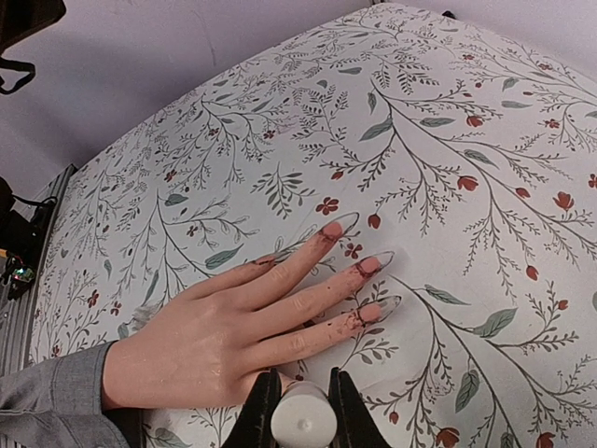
Say whether the surface at column 340, row 341 is located less than 4 inches from the camera that shot this. Yes or no? Answer: No
Pick the farther one: the surface at column 523, row 43 or the surface at column 331, row 286. Answer: surface at column 523, row 43
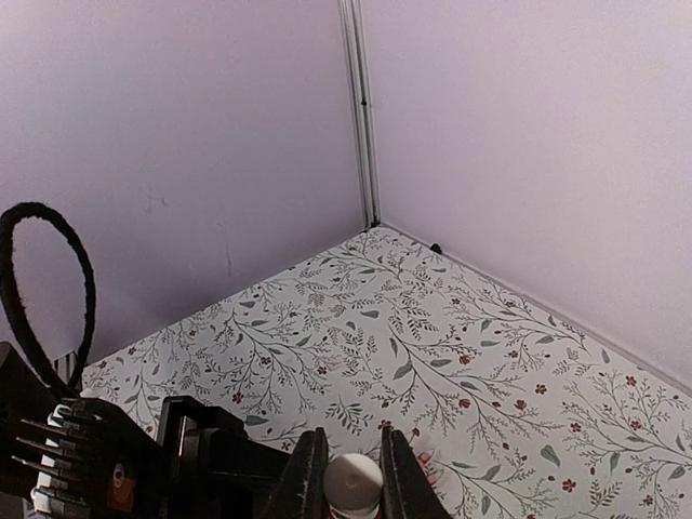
Say whether the surface at column 397, row 208 is located less than 14 inches from the camera that shot this. Yes or no? Answer: No
Pick the farther one: the surface at column 416, row 427 or the surface at column 140, row 188. Answer: surface at column 140, row 188
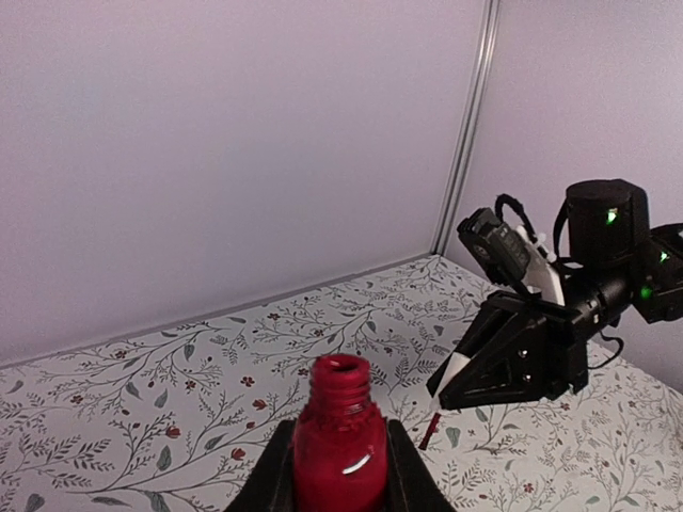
Say whether the surface at column 463, row 194 is located less than 50 inches from the camera that shot this. Yes or no? Answer: Yes
Pick the farther one: the surface at column 364, row 161 or the surface at column 69, row 413. Answer: surface at column 364, row 161
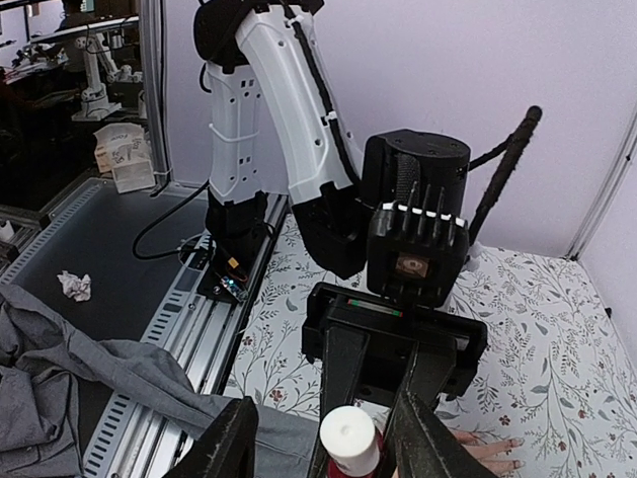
Say whether the surface at column 152, row 13 is located less than 50 inches from the camera that shot this. Yes or no? Answer: Yes
Pick the farther one: the surface at column 332, row 427 or the surface at column 102, row 447. Answer: surface at column 102, row 447
